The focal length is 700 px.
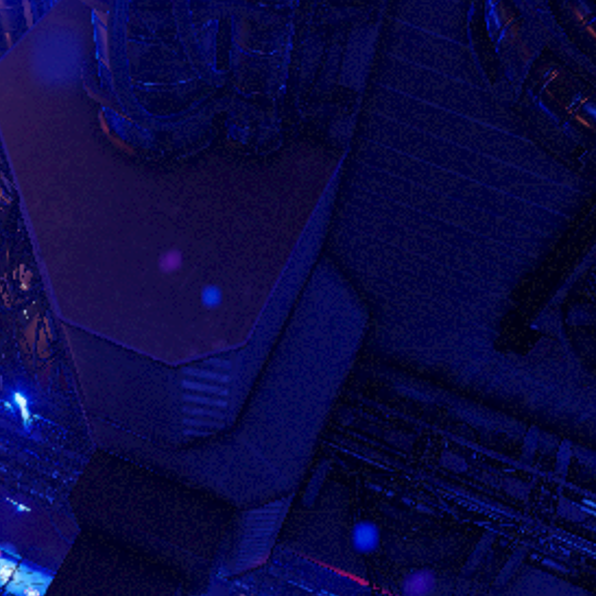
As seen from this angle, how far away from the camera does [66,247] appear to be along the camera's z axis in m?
10.1

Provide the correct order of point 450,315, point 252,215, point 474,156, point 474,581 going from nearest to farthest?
point 252,215, point 474,156, point 450,315, point 474,581

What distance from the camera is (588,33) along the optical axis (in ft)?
27.8

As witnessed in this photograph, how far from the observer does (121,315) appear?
9619mm

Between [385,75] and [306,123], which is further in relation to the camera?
[306,123]

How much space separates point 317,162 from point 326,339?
3.91 m

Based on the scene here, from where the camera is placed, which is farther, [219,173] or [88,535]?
[88,535]

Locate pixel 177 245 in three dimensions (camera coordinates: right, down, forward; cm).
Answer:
(-178, -70, 1045)

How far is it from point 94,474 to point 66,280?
15.3ft

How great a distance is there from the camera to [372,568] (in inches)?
610

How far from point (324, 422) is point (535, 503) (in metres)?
4.63

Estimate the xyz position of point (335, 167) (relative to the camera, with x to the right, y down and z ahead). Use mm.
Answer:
(581, -2032, 11838)

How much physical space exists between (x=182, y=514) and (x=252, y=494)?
1.36 meters

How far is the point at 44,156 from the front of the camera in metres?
11.1

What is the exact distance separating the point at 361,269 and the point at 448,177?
3.12m

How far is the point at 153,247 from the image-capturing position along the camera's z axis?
34.0 ft

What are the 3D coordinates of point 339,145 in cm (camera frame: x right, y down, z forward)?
(66, -242, 1206)

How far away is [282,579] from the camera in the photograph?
95.1 ft

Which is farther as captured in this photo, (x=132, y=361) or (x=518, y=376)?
(x=518, y=376)

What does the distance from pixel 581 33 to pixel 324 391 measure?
7793 mm

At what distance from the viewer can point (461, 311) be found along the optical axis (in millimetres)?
14477

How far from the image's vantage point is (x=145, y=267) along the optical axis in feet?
33.3

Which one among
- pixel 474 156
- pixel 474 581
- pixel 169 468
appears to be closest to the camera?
pixel 474 156
